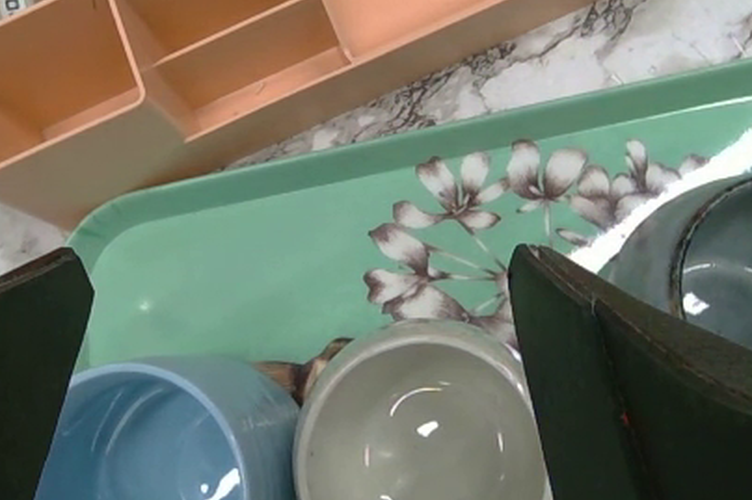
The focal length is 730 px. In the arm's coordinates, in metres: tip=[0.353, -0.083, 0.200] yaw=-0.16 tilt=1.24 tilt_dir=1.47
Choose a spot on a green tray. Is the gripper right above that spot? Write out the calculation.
Green tray: pixel (270, 261)
Going straight down, the gripper lands at: (363, 333)
Error right in the picture ≈ -0.052 m
Error up in the picture ≈ 0.046 m
Picture right, in the arm's axes = (cos(yaw), sin(yaw)) = (cos(-0.16), sin(-0.16)) = (0.987, -0.159)
Picture up, in the arm's axes = (-sin(yaw), cos(yaw)) = (0.159, 0.987)
Move = error right × picture right + error up × picture up = -0.052 × (0.987, -0.159) + 0.046 × (0.159, 0.987) = (-0.044, 0.054) m
New position = tip + move = (0.353, -0.083) + (-0.044, 0.054) = (0.309, -0.029) m
Distance to move = √((-0.044)² + 0.054²) = 0.070 m
Lined up (within 0.02 m)? 0.070 ≥ 0.02, so no
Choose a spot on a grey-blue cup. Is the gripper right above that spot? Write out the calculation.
Grey-blue cup: pixel (166, 499)
Going straight down, the gripper lands at: (363, 333)
Error right in the picture ≈ -0.097 m
Error up in the picture ≈ -0.056 m
Picture right, in the arm's axes = (cos(yaw), sin(yaw)) = (cos(-0.16), sin(-0.16)) = (0.987, -0.159)
Picture up, in the arm's axes = (-sin(yaw), cos(yaw)) = (0.159, 0.987)
Move = error right × picture right + error up × picture up = -0.097 × (0.987, -0.159) + (-0.056) × (0.159, 0.987) = (-0.105, -0.040) m
New position = tip + move = (0.353, -0.083) + (-0.105, -0.040) = (0.248, -0.123) m
Distance to move = √((-0.105)² + (-0.040)²) = 0.112 m
Lined up (within 0.02 m)? 0.112 ≥ 0.02, so no
